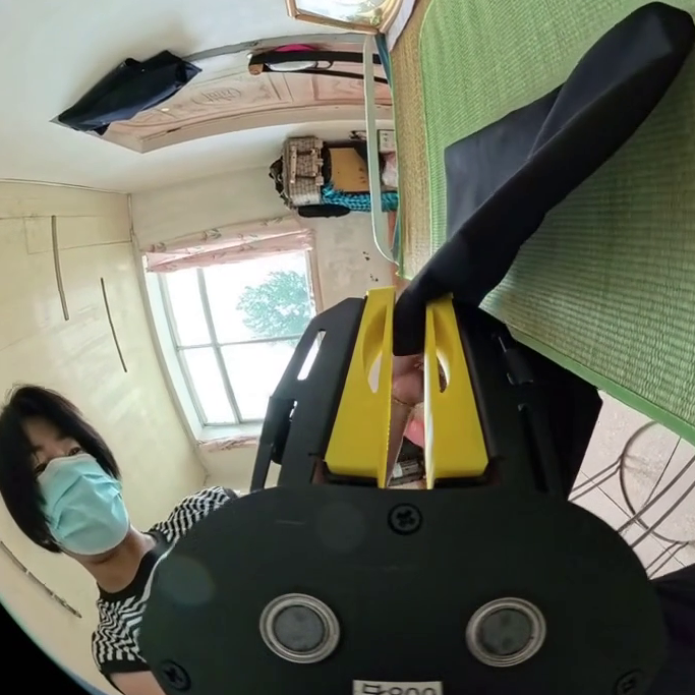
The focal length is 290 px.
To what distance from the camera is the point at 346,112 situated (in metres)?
1.54

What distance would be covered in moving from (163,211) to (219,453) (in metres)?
3.27

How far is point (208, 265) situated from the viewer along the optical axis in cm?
296.8

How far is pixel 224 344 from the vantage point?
361.3 cm

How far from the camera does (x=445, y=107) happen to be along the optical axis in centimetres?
40.0

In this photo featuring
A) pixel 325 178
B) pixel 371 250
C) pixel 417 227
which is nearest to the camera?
pixel 417 227

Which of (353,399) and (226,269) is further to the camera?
(226,269)

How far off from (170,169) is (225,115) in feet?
3.80

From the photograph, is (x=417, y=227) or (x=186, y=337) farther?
(x=186, y=337)

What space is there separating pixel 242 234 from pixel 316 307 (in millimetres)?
1121

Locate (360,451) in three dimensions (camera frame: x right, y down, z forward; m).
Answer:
(0.002, 0.025, 0.069)

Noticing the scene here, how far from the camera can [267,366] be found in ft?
12.31

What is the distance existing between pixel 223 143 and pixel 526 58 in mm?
2396

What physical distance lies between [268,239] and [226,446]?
9.454ft

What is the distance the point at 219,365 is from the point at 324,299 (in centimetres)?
177.4

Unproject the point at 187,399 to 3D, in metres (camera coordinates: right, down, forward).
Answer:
(-2.314, 0.796, 3.896)

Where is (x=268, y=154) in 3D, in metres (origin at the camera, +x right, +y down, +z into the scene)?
(-0.801, -1.678, 2.192)

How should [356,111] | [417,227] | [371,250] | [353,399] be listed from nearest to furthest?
[353,399], [417,227], [356,111], [371,250]

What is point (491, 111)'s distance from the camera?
27.5cm

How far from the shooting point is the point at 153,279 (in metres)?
3.17

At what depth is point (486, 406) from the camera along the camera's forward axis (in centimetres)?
7.0

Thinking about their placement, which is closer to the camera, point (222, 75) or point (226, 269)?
point (222, 75)

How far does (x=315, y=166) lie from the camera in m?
1.91
